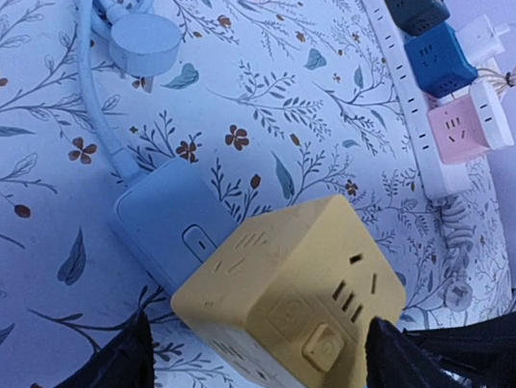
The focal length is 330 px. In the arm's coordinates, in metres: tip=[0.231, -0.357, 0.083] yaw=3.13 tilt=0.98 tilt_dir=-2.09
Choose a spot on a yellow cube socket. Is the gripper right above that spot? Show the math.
Yellow cube socket: at (291, 302)
Where the gripper would land: (260, 338)
Gap right in the image ≈ 0.001 m
Gap up in the image ≈ 0.012 m
Image right, in the arm's axes = (cos(yaw), sin(yaw)) = (cos(3.13), sin(3.13)) = (-1.000, 0.012)
Image up, in the arm's axes = (-sin(yaw), cos(yaw)) = (-0.012, -1.000)
Move = gap right × image right + gap up × image up = 0.001 × (-1.000, 0.012) + 0.012 × (-0.012, -1.000) = (-0.001, -0.012) m
New position = tip + move = (0.231, -0.357) + (-0.001, -0.012) = (0.230, -0.369) m
Length of the move = √((-0.001)² + (-0.012)²) = 0.012 m
Lined up (within 0.02 m)? 0.012 < 0.02, so yes
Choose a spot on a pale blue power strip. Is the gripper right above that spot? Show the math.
Pale blue power strip: at (160, 224)
Where the gripper would land: (260, 338)
Gap right in the image ≈ -0.017 m
Gap up in the image ≈ 0.042 m
Image right, in the arm's axes = (cos(yaw), sin(yaw)) = (cos(3.13), sin(3.13)) = (-1.000, 0.012)
Image up, in the arm's axes = (-sin(yaw), cos(yaw)) = (-0.012, -1.000)
Move = gap right × image right + gap up × image up = -0.017 × (-1.000, 0.012) + 0.042 × (-0.012, -1.000) = (0.016, -0.042) m
New position = tip + move = (0.231, -0.357) + (0.016, -0.042) = (0.247, -0.399) m
Length of the move = √(0.016² + (-0.042)²) = 0.045 m
Lined up (within 0.02 m)? 0.045 ≥ 0.02, so no
